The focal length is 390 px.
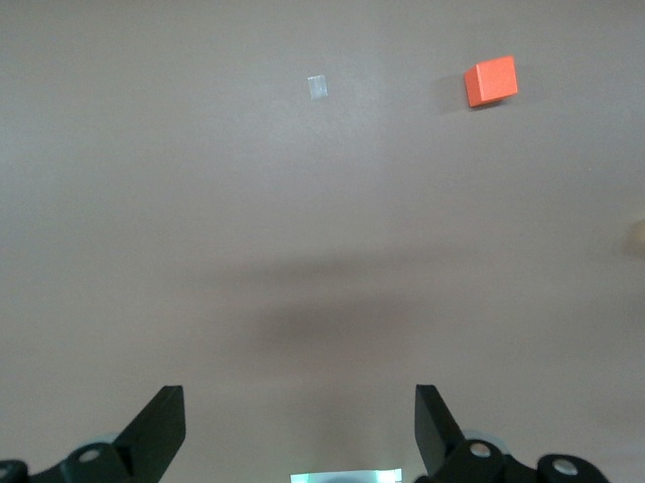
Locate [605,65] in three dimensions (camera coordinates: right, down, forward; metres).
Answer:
(0.401, -0.258, 0.555)

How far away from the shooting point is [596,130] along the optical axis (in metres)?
0.57

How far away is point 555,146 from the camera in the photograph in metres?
0.58

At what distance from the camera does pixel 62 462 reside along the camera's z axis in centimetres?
9.9

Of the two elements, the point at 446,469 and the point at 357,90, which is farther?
the point at 357,90

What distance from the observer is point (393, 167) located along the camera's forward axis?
0.58 m

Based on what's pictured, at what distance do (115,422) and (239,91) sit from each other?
0.58 meters

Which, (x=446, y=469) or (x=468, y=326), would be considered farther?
(x=468, y=326)

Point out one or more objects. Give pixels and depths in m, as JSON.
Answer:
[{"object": "orange cube", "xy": [491, 82], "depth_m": 0.516}]

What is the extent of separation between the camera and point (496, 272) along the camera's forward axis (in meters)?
0.61

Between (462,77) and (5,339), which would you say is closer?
(462,77)

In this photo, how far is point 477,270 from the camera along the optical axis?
0.61 m

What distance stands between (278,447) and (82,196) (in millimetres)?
518

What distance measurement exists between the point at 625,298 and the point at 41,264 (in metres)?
0.93

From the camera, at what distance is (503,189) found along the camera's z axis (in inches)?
23.12

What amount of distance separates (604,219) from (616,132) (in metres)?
0.13

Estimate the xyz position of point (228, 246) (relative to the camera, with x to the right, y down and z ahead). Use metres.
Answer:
(-0.150, 0.000, 0.604)

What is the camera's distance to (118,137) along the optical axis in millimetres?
575
